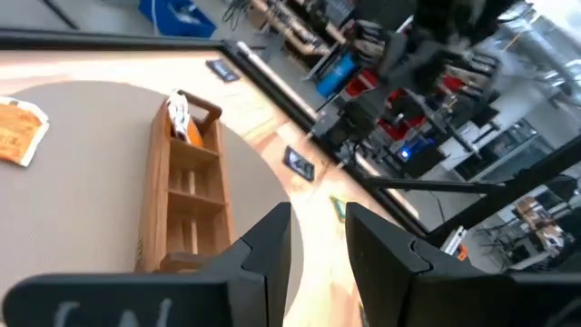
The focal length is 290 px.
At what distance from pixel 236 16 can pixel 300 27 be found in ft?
4.96

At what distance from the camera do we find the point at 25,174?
0.25m

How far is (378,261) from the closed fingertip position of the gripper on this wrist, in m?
0.04

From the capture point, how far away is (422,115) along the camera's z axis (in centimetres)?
361.6

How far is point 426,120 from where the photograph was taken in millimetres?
3632

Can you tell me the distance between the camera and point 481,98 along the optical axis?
0.34 m

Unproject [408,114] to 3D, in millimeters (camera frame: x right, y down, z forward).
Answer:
(1418, -630, 3608)

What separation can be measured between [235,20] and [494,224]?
479.1cm

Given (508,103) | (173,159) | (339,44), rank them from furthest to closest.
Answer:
(508,103), (339,44), (173,159)

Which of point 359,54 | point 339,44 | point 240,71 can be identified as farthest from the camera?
point 339,44

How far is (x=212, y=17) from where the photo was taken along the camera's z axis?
3142 mm

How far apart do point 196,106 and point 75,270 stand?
0.23 metres

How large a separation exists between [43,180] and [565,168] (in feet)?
2.78

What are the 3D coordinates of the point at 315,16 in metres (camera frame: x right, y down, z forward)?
(0.246, -1.622, 3.180)

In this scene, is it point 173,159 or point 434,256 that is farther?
point 173,159

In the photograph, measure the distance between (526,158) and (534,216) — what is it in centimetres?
87.9

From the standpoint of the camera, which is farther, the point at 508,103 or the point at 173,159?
the point at 508,103

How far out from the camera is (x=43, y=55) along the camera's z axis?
1.159ft

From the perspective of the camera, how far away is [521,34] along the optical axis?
378.6 centimetres

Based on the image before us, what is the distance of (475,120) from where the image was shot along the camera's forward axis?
3553 millimetres

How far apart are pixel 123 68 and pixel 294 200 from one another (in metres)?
0.34

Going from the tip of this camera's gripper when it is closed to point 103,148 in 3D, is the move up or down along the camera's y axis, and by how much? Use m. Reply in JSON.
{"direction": "up", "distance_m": 0.038}

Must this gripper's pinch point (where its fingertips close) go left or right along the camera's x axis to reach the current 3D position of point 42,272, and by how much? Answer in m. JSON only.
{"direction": "left", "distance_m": 0.197}

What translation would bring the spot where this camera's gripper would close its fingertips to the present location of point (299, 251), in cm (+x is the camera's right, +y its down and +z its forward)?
(-0.1, 10.3, 31.3)

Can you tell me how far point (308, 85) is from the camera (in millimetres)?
3874

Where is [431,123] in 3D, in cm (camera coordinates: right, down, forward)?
(171.9, -53.3, 362.3)

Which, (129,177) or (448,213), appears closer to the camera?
(129,177)
